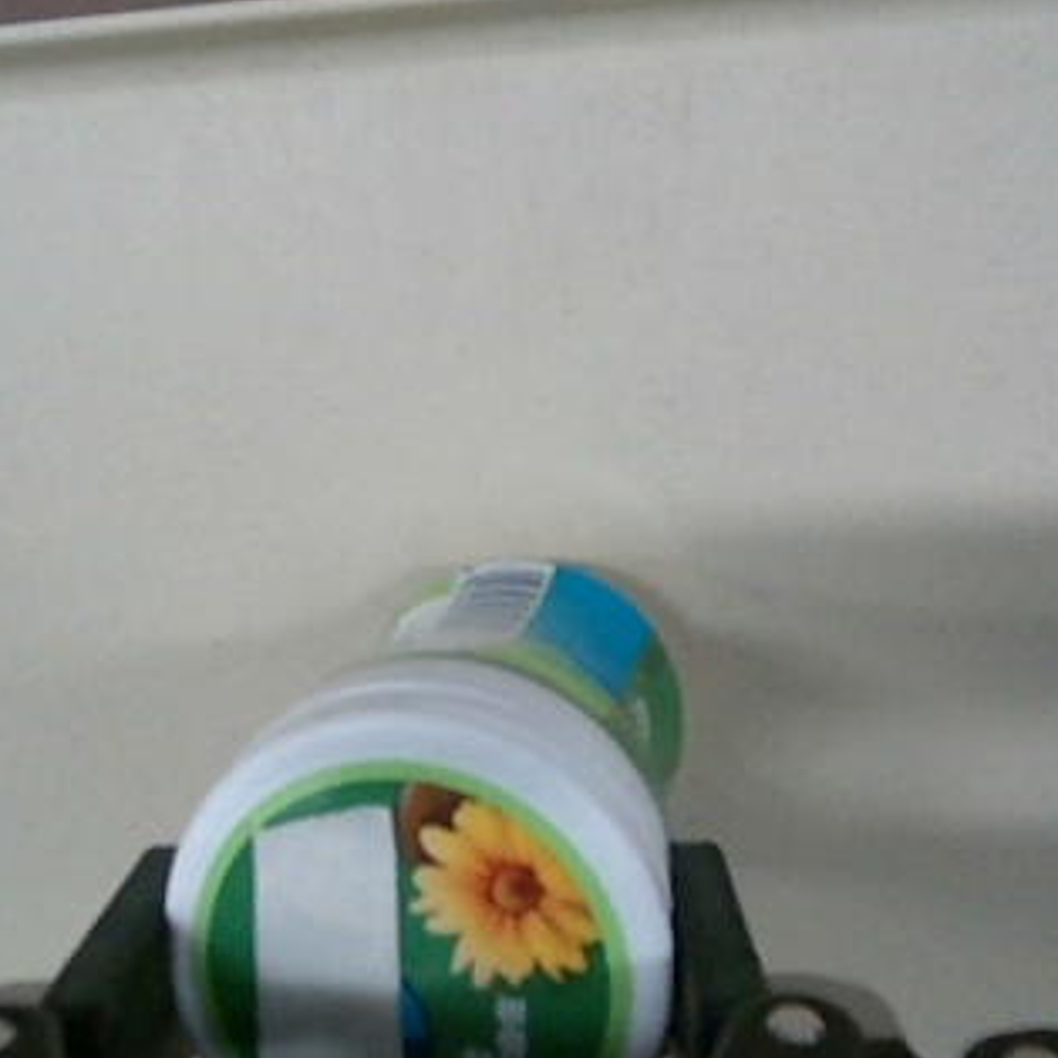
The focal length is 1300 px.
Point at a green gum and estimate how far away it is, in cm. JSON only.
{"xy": [426, 941], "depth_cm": 13.0}
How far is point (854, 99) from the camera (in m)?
0.20
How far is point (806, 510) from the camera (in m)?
0.21
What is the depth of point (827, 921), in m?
0.21
